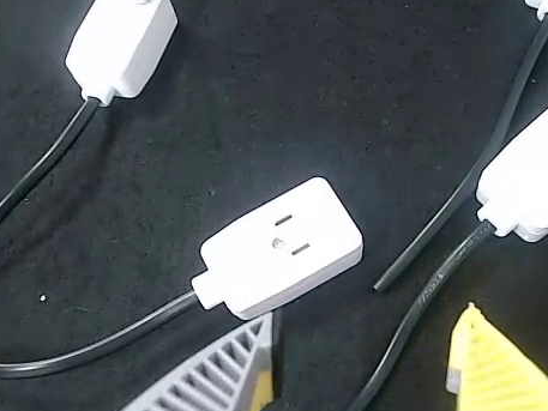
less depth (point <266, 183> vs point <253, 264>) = Point <253, 264>.
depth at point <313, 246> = 0.18 m.
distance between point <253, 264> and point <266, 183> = 0.04 m.
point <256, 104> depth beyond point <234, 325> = 0.03 m.
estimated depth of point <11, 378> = 0.20 m.
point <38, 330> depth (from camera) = 0.20 m.
